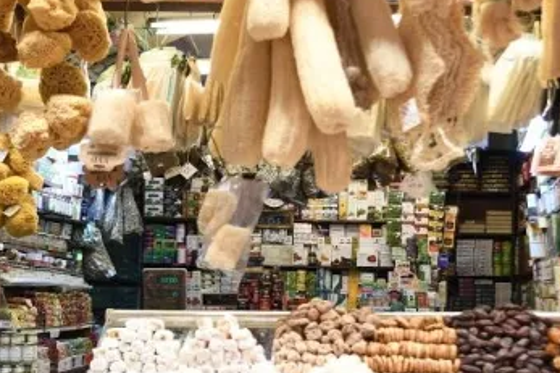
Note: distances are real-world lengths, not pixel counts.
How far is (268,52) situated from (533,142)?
4.23m

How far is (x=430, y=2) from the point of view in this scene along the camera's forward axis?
2.10 metres

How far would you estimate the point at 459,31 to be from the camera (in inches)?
83.8

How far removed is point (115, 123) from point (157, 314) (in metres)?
1.95

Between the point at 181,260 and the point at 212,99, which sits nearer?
the point at 212,99

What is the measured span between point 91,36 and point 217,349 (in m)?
1.52

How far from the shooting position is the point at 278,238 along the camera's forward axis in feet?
27.7

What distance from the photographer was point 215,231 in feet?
11.9

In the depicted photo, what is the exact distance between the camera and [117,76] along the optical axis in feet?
9.99

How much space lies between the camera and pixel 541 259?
8225 millimetres

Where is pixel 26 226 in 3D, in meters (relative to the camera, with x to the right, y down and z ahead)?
(-1.23, 0.20, 4.68)

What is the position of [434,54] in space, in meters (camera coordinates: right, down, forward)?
(0.31, -0.27, 2.06)

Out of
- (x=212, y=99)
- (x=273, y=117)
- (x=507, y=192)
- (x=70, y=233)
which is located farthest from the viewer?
(x=507, y=192)

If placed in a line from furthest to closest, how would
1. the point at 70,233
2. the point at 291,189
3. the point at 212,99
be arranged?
the point at 70,233 > the point at 291,189 > the point at 212,99

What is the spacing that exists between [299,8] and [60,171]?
18.5ft

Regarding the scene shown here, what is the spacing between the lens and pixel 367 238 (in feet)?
27.4

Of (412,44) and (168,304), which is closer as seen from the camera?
(412,44)

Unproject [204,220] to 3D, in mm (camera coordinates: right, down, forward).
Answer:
(-284, 127, 3656)

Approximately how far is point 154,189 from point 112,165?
592 centimetres

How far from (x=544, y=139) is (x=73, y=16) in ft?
12.8

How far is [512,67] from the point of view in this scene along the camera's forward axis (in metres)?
3.21

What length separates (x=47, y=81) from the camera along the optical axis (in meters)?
2.92
